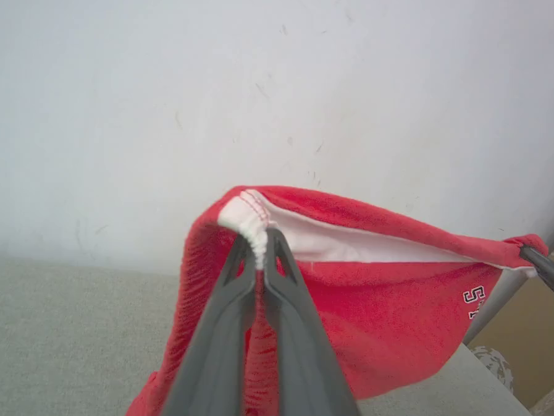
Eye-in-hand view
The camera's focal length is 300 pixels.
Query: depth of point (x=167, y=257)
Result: Approx. 61.1 cm
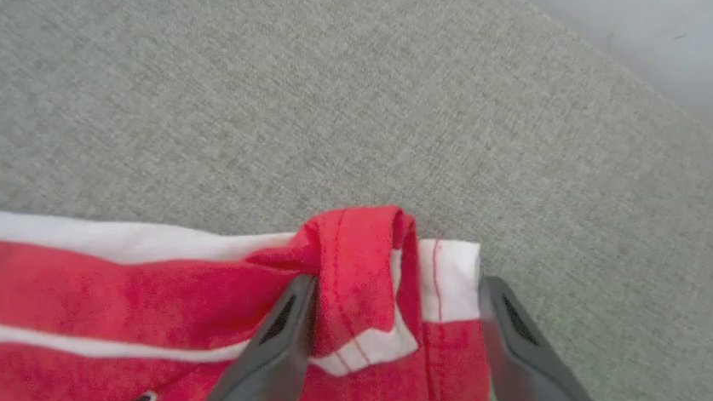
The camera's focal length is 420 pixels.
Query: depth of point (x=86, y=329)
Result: Approx. 10.2 cm
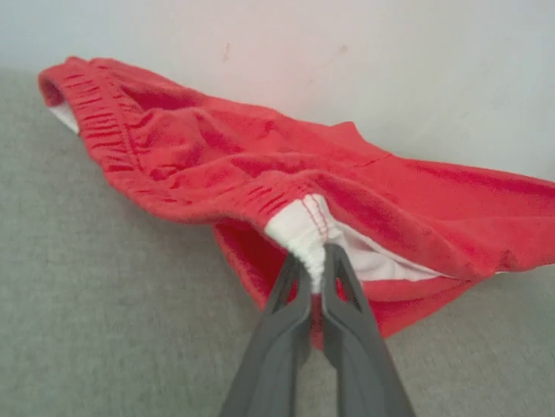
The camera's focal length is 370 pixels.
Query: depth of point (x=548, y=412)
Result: Approx. 19.4 cm
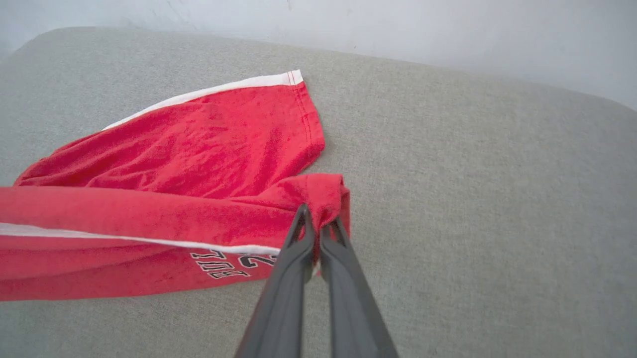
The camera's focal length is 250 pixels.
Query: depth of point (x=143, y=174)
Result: Approx. 24.8 cm
